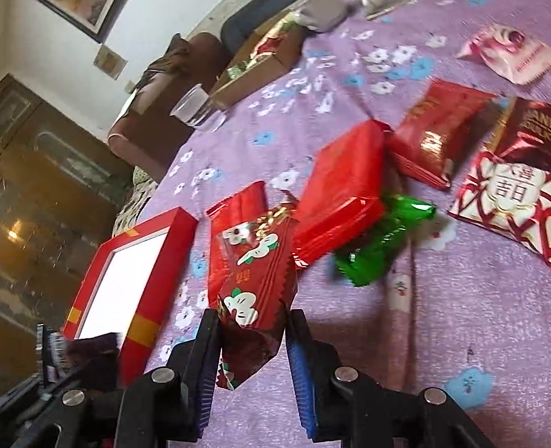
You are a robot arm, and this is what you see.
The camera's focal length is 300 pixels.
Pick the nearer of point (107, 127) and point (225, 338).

I'd say point (225, 338).

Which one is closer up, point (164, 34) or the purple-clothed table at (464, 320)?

It looks like the purple-clothed table at (464, 320) is nearer.

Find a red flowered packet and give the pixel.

(251, 266)

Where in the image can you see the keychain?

I don't see the keychain anywhere in the frame.

